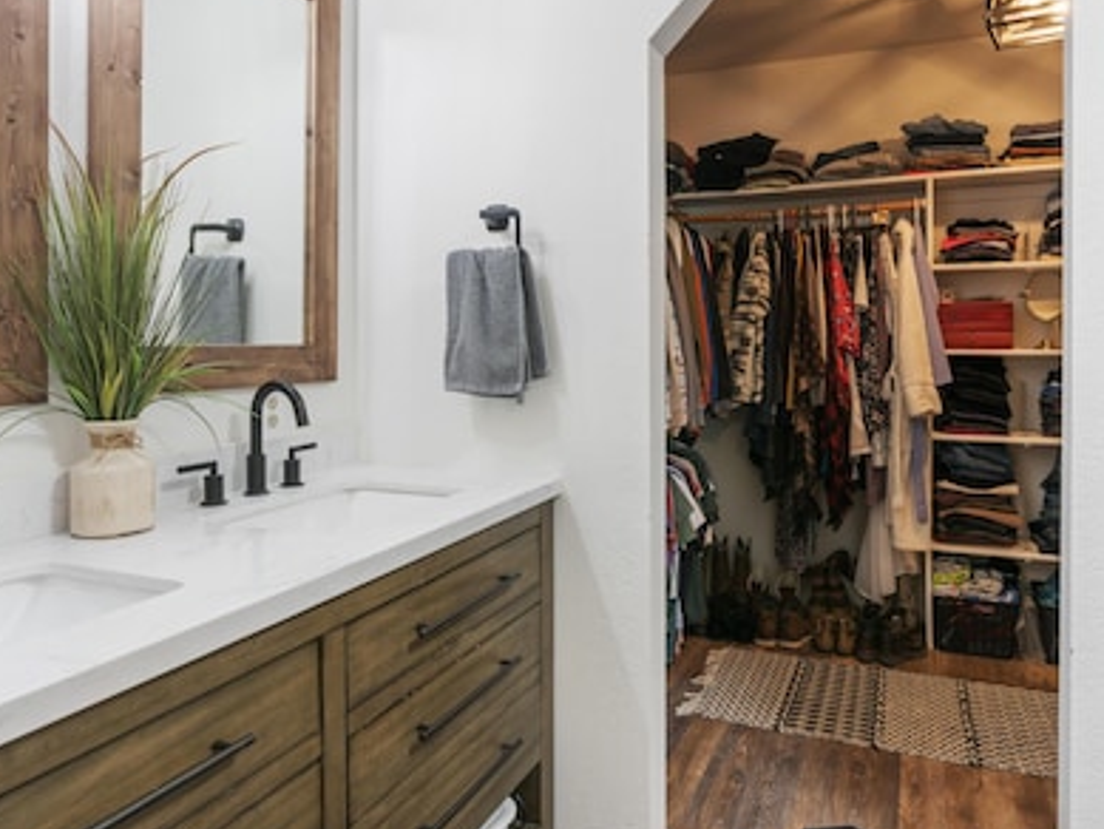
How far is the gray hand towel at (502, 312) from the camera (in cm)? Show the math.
Endpoints: (497, 245), (497, 399)
True size ~ 35.4 cm
Size in the image = 399 - 245 = 154 px
Focal length ~ 820 px
Distance from the camera = focal length * true size / size in the image = 820 * 35.4 / 154 = 188.5 cm
